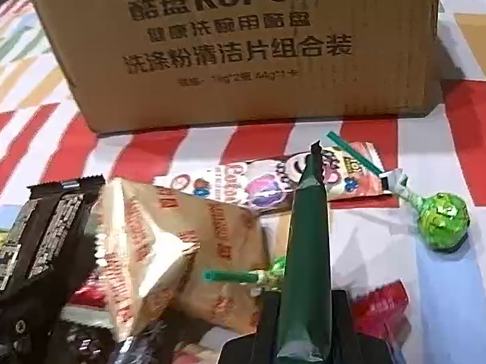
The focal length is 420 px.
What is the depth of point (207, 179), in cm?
22.2
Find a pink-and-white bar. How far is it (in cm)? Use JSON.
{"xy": [270, 177], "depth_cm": 21.6}
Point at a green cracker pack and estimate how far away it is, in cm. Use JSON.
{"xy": [308, 265], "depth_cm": 10.0}
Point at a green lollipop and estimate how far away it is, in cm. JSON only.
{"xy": [445, 219], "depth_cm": 17.5}
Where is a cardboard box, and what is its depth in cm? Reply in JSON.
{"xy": [242, 11], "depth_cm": 19.9}
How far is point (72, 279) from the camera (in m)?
0.160
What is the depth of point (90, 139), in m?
0.276
